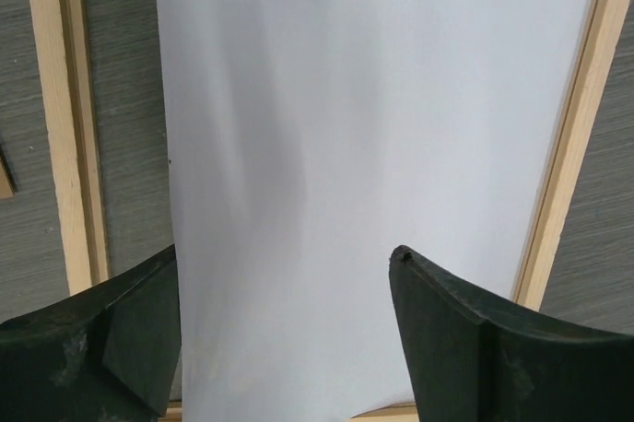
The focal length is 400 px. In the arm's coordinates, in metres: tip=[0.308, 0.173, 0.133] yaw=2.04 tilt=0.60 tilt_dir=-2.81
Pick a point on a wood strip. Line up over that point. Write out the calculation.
Wood strip: at (581, 113)
Spot straight below the gripper: (276, 183)
Error right in the image ≈ 0.199 m
Error up in the image ≈ 0.046 m
Image right, in the arm's axes = (cos(yaw), sin(yaw)) = (cos(2.04), sin(2.04)) = (-0.452, 0.892)
Image up, in the arm's axes = (-sin(yaw), cos(yaw)) = (-0.892, -0.452)
Move = error right × image right + error up × image up = 0.199 × (-0.452, 0.892) + 0.046 × (-0.892, -0.452) = (-0.131, 0.157) m
Goal = tip + move = (0.308, 0.173) + (-0.131, 0.157) = (0.177, 0.330) m
Length of the move = √((-0.131)² + 0.157²) = 0.204 m
Lined up already (within 0.02 m)? 0.204 ≥ 0.02, so no
